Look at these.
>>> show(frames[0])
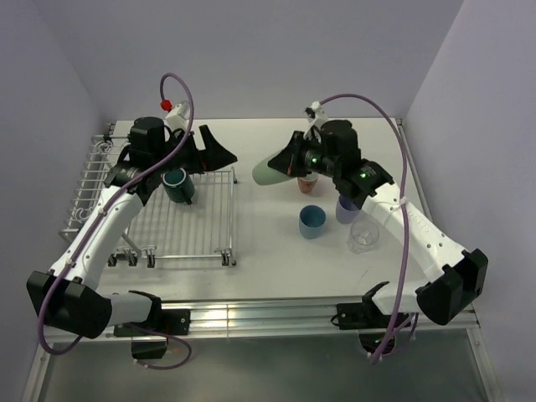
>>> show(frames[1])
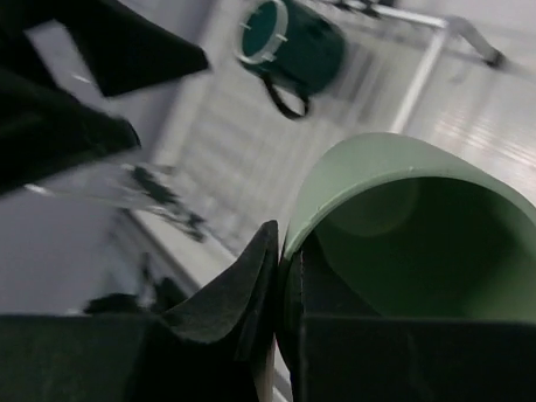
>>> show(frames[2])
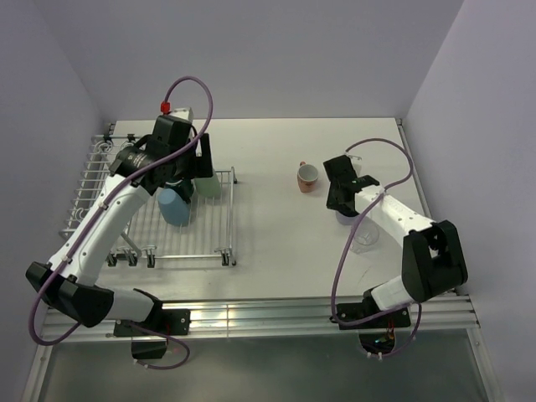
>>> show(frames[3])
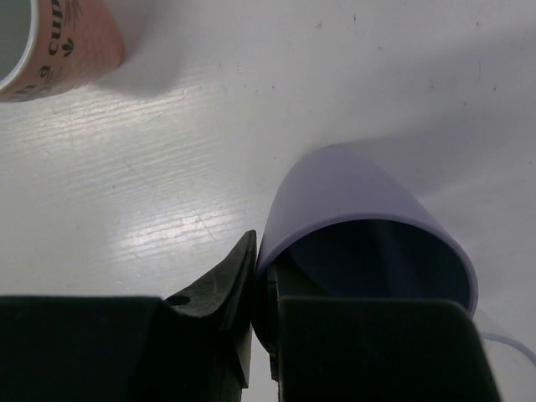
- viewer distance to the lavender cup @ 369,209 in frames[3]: 101mm
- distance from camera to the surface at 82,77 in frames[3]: 152mm
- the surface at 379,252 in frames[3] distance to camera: 172mm
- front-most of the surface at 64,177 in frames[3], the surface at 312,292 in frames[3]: the surface at 312,292 in frames[3]
